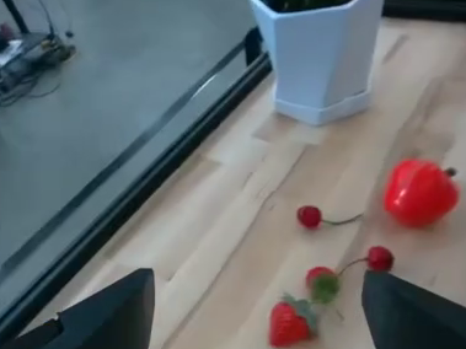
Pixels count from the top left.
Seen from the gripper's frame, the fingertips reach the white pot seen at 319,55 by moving 9.2 cm to the right, 7.3 cm up and 36.6 cm forward.
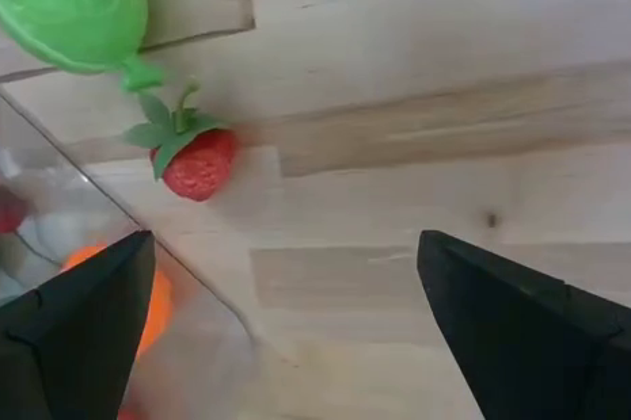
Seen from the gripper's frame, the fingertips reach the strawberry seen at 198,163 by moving 3.2 cm to the left, 0.2 cm up and 5.5 cm forward.
